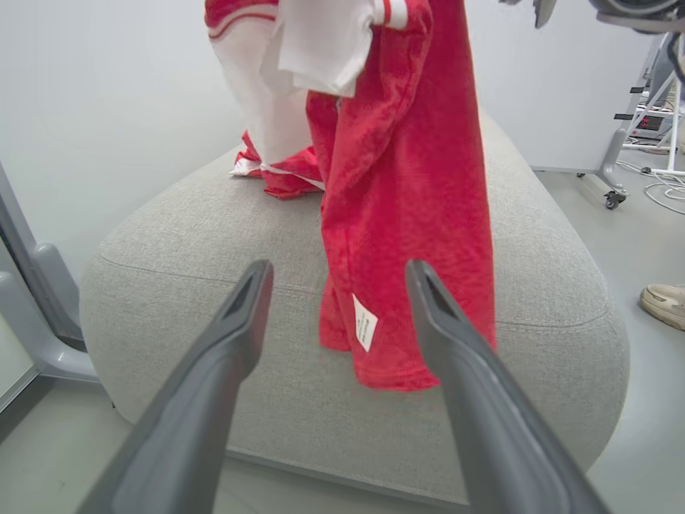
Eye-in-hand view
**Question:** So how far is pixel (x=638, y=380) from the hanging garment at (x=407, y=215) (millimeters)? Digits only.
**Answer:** 665

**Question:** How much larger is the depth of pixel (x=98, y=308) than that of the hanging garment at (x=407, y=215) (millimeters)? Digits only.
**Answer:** 139

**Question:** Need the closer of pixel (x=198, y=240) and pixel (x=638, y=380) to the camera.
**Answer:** pixel (x=198, y=240)

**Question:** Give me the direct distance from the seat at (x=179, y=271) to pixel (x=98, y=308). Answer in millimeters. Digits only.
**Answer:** 106

